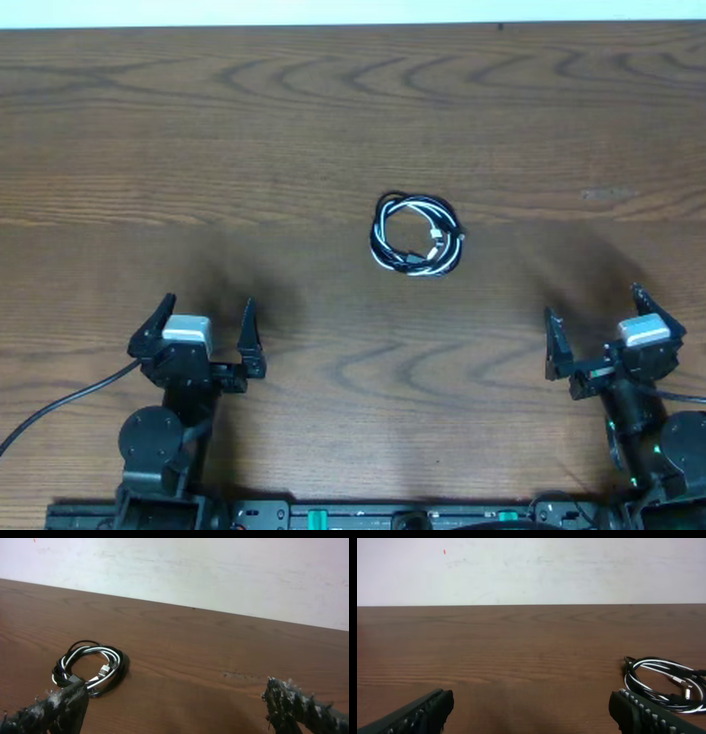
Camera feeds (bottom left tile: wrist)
Guess how far point 311,581 is from the lens.
19.4 inches
Of the two, point 281,562 and point 257,697, which is closest to the camera?
point 257,697
Distance from camera: which is greater, point 230,643 or point 188,582?
point 188,582
So which is further, point 208,606 or point 233,554?
point 208,606
